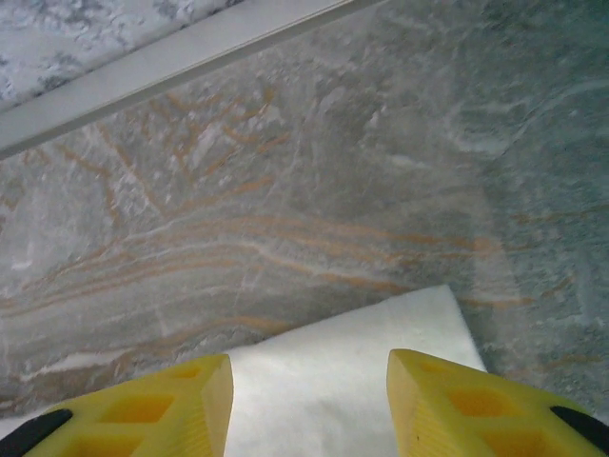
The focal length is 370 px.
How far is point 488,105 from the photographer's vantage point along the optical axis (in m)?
0.124

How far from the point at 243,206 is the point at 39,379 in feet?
0.447

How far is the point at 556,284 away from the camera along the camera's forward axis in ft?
0.381

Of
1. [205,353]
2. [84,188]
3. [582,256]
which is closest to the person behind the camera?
[582,256]

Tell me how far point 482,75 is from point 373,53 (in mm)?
39

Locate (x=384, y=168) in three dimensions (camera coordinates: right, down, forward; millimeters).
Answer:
(28, -22, 133)

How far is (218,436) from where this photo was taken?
0.272ft

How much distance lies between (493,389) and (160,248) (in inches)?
5.35

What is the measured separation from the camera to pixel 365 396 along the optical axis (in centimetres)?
13.2

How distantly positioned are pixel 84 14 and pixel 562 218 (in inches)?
8.07

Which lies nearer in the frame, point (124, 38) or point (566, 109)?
point (566, 109)

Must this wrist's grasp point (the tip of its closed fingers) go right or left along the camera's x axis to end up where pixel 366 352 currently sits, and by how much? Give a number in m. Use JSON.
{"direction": "right", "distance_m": 0.021}

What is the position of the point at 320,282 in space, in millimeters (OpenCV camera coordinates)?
(5, 20, 139)

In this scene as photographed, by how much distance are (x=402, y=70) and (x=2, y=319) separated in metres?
0.223

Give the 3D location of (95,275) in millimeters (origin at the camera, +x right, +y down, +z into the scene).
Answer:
(-97, 22, 171)

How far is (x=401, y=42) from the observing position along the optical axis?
0.133 metres

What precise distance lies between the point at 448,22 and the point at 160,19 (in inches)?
5.04

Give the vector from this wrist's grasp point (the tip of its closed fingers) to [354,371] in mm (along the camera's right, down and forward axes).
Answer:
(16, 16, 40)

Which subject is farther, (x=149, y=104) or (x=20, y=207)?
(x=20, y=207)

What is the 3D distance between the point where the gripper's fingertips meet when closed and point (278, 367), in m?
0.053

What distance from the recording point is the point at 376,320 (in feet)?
0.434

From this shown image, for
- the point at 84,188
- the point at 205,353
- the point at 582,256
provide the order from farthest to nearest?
the point at 84,188 > the point at 205,353 > the point at 582,256

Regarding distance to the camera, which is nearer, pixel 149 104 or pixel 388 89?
pixel 388 89

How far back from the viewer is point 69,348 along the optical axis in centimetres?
17.4

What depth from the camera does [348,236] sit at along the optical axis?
13.6 cm

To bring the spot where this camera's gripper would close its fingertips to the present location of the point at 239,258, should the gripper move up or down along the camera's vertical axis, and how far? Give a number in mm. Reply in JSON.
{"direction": "up", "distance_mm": 24}

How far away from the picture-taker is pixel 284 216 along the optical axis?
144 mm
